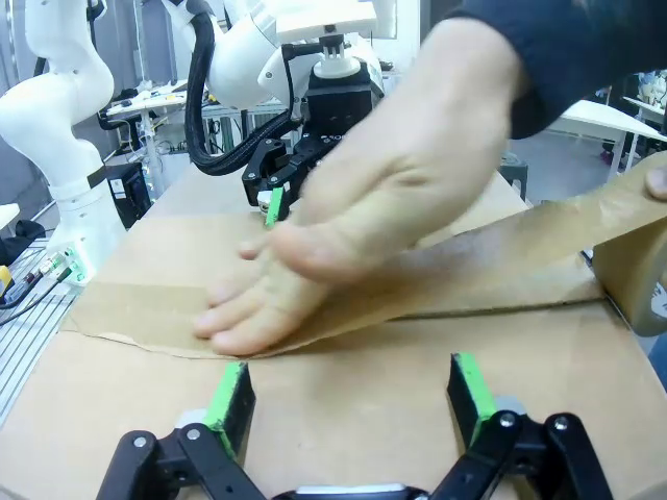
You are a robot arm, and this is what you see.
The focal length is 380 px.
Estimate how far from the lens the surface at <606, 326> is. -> Its depth is about 0.31 m.
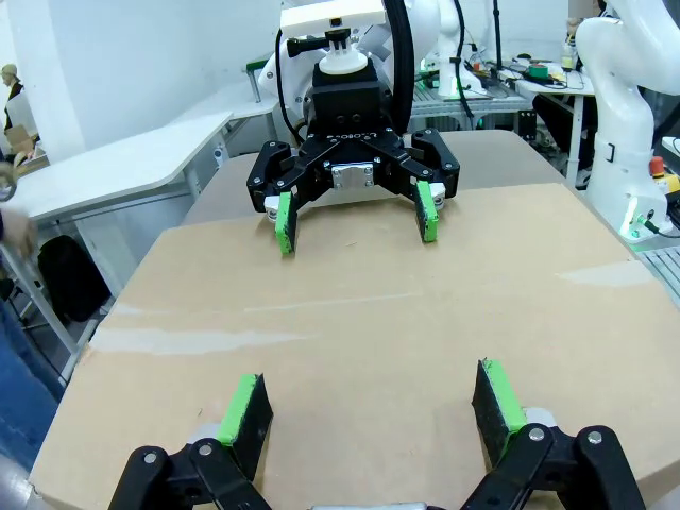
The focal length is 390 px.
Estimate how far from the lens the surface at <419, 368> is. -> Its depth is about 0.16 m.
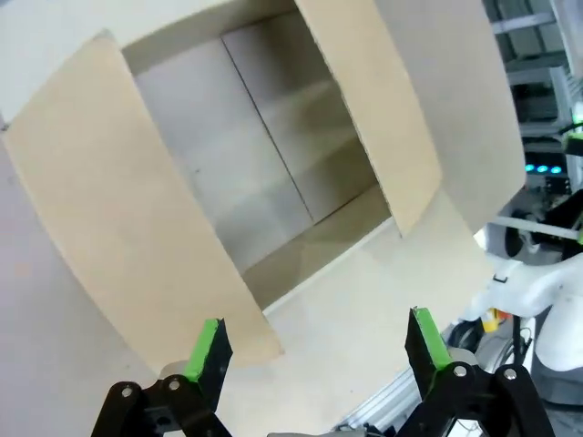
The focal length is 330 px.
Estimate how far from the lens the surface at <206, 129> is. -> Its depth is about 0.33 m.
